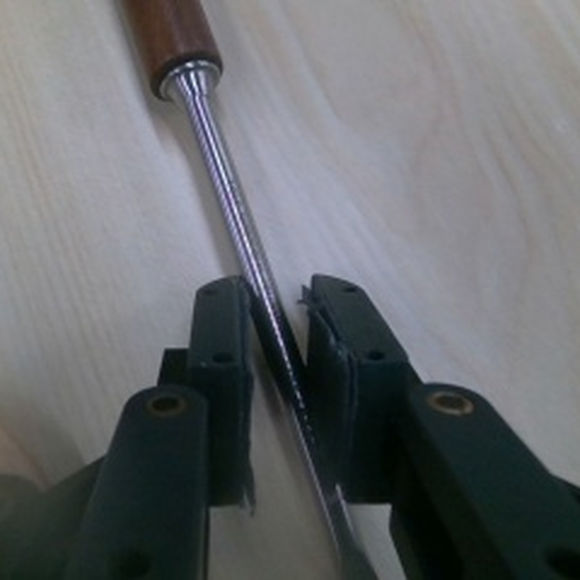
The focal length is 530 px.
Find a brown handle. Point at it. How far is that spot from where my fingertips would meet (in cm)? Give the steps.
Where the fingertips would meet: pixel (270, 319), depth ≈ 11.2 cm
Brown handle: pixel (167, 30), depth ≈ 10.0 cm
Ahead = object depth - fingertip depth = 10.0 - 11.2 = -1.2 cm
Right of the fingertips ≈ -2.0 cm
Down from the fingertips ≈ -5.6 cm
Total distance = √(ahead² + right² + down²) = √((-1.2)² + (-2.0)² + (-5.6)²) = 6.1 cm
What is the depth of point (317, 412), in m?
0.09
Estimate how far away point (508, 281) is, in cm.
11.7
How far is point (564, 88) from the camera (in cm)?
12.8
